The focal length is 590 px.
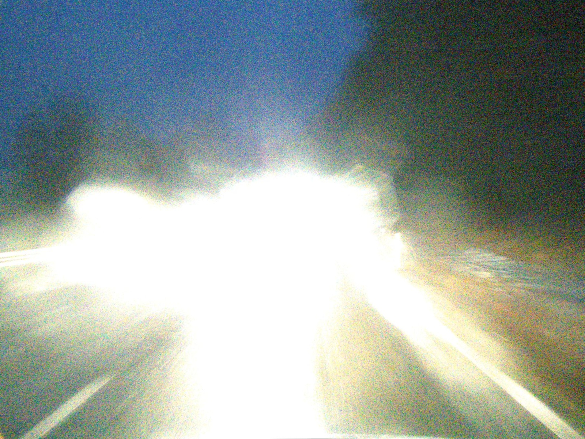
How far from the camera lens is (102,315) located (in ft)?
29.1

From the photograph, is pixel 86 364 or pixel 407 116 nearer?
pixel 86 364

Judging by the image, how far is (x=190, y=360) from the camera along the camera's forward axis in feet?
21.0

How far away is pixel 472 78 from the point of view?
23.0 m

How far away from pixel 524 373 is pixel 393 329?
292cm

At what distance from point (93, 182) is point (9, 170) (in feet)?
32.0

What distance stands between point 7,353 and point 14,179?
195ft

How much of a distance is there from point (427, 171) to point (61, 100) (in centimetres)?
4045

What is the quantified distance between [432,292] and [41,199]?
54.0 metres

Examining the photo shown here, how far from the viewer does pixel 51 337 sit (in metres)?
7.53

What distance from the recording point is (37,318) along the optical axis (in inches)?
354

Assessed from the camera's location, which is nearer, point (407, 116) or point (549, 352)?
point (549, 352)

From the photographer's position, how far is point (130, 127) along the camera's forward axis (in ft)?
243

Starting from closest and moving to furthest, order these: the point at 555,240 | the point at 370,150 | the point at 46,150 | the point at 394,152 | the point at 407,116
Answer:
the point at 555,240
the point at 407,116
the point at 394,152
the point at 370,150
the point at 46,150

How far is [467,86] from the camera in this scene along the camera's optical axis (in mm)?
22975

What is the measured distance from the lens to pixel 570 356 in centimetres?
628

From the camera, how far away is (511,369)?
567 centimetres

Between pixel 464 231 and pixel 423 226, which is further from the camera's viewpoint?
pixel 423 226

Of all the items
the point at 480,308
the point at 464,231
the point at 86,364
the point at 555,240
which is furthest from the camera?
the point at 464,231

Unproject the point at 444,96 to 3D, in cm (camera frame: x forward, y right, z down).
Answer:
(2354, 612, -474)

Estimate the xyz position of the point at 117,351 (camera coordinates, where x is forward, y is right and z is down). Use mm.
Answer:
(6735, -1957, 1410)

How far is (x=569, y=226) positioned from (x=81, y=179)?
47.6 m

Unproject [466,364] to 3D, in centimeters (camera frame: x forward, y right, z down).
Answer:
(633, 189, 150)
